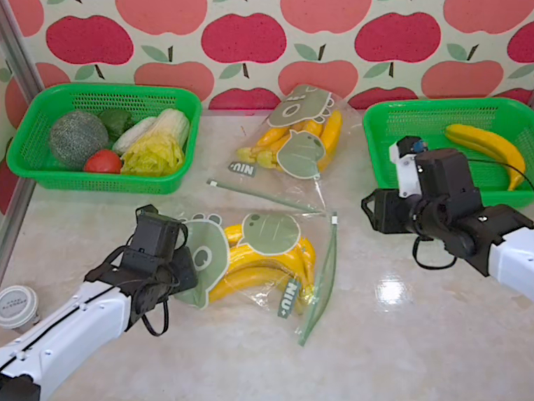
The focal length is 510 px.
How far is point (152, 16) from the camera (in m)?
1.071
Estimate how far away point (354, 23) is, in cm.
110.2
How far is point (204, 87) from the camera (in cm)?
121.0
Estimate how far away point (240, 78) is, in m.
1.201
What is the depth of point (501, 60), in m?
1.166
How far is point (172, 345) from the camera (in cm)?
88.9
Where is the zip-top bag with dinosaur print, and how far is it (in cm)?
(260, 258), 88.5 cm
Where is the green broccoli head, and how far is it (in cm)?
(75, 135), 104.8 cm
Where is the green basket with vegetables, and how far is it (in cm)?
(101, 137), 108.0 cm
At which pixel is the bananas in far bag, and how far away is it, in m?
(264, 151), 1.089 m
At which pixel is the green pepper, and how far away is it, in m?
(115, 121), 1.150 m
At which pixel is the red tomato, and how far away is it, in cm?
(104, 161), 105.8 cm
